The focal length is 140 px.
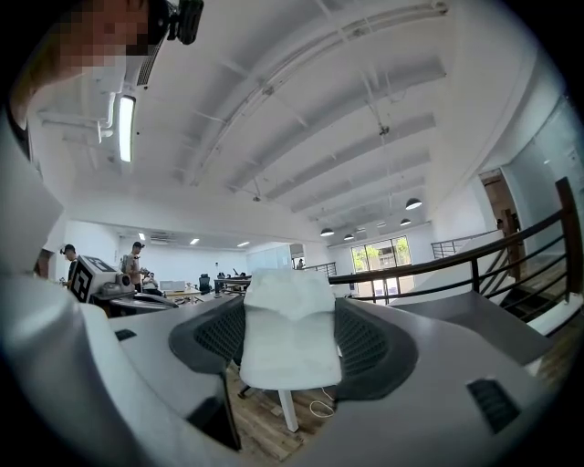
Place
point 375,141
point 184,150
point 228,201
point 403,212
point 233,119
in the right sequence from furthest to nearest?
1. point 403,212
2. point 228,201
3. point 375,141
4. point 184,150
5. point 233,119

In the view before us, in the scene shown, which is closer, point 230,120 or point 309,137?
point 230,120

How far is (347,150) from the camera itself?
10.517ft

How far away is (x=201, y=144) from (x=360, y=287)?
10.069 meters

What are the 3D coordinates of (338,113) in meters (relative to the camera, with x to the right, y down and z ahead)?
(0.844, -2.215, 1.993)

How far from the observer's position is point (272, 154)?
9.841 ft

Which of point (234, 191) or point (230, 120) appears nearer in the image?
point (230, 120)

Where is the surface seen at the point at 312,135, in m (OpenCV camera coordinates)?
(0.404, -1.957, 2.389)

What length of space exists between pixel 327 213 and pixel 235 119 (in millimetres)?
5686

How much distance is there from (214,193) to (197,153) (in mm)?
1519

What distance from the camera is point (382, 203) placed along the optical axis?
5.849m

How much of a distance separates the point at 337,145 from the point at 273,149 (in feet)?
5.230

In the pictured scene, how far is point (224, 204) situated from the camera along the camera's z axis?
3.897 metres

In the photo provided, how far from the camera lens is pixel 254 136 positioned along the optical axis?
8.090 ft

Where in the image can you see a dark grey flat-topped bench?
[478, 316]

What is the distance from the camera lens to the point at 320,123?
2221 mm

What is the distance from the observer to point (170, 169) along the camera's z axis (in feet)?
8.167

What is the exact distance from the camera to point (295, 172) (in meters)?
4.013

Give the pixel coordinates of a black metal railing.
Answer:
(474, 259)
